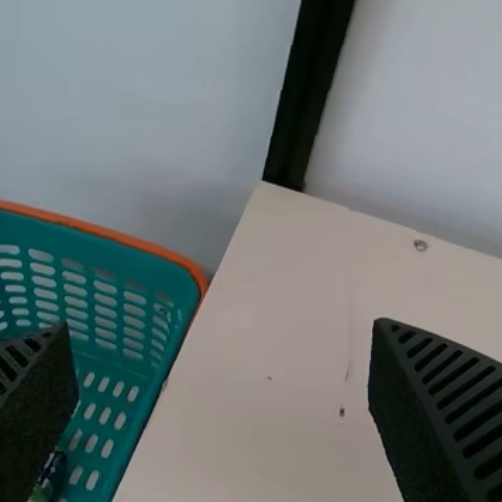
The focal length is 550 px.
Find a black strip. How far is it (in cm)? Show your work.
Location: (322, 24)
Edges: (283, 83), (327, 95)
Size in the image = √((327 - 283)² + (95 - 83)²) = 46 px
Real size ≈ 3.8 cm
Depth = focal length · real size / size in the image = 550 · 3.8 / 46 = 45.4 cm
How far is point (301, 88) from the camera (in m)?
0.463
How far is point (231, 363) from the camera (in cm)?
41.3
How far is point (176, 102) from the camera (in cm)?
56.0
